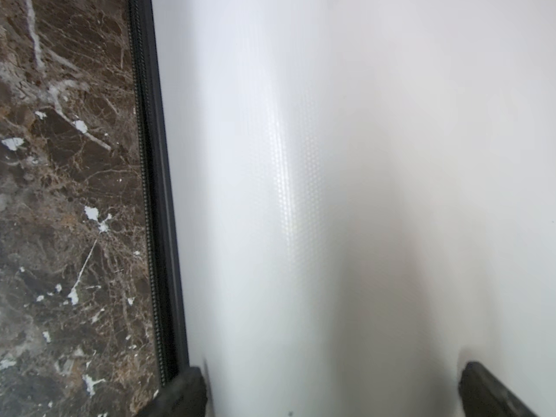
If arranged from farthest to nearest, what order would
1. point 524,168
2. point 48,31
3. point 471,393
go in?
point 48,31
point 524,168
point 471,393

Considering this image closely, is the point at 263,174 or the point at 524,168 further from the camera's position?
the point at 524,168

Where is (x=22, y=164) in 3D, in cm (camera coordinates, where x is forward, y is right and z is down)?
(24.1, -17.3, -2.8)

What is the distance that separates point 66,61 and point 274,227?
0.268 metres

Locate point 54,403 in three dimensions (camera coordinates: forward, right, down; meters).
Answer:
(0.220, -0.143, 0.120)

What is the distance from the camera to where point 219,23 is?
8.4 centimetres

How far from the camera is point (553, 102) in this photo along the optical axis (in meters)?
0.135

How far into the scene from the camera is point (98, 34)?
276 mm

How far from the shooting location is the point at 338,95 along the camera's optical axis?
0.261 feet

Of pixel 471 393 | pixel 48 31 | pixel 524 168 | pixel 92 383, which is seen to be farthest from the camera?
pixel 48 31

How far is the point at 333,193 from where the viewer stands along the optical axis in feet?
0.256

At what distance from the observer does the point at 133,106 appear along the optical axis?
0.275m

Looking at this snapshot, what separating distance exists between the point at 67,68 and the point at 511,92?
307 mm

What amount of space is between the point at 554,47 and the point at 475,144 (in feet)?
0.383

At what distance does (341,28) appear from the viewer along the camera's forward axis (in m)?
0.081

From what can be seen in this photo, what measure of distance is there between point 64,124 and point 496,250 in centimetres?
29.5

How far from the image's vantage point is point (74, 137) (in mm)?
255

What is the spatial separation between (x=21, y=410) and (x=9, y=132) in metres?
0.172

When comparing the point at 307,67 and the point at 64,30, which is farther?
the point at 64,30

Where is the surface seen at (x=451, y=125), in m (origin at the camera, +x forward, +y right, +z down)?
(0.096, 0.063, -0.028)

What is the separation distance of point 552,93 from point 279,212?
17.1 cm

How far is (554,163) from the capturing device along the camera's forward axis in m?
0.127

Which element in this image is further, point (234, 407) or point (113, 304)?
point (113, 304)
